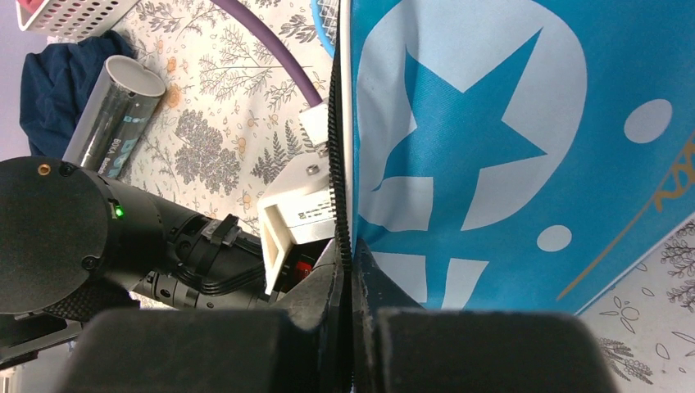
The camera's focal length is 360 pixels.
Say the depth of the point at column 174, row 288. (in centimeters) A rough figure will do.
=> Somewhere near 19 centimetres.
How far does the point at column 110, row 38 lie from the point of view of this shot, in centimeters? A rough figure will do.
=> Its depth is about 48 centimetres.
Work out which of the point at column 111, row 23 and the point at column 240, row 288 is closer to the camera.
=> It's the point at column 240, row 288.
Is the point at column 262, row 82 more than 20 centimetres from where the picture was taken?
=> yes
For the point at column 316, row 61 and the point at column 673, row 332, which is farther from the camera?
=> The point at column 316, row 61 is more distant.
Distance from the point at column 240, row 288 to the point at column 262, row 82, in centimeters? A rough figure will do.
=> My estimate is 24 centimetres.
